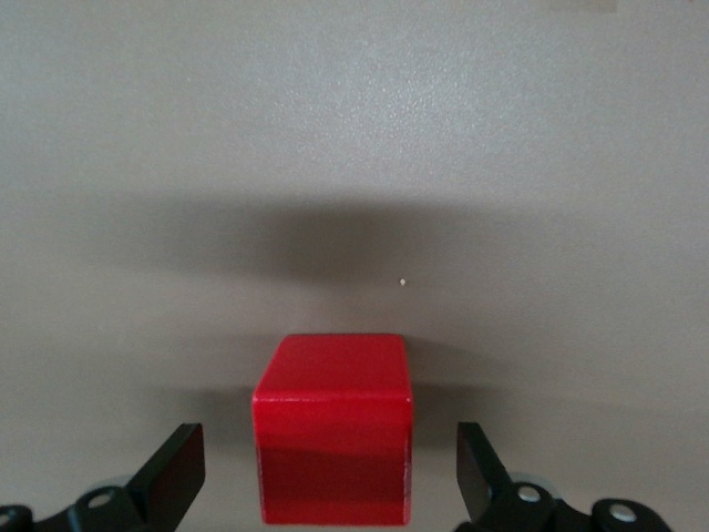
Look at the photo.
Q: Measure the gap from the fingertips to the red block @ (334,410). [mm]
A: That's about 39 mm.
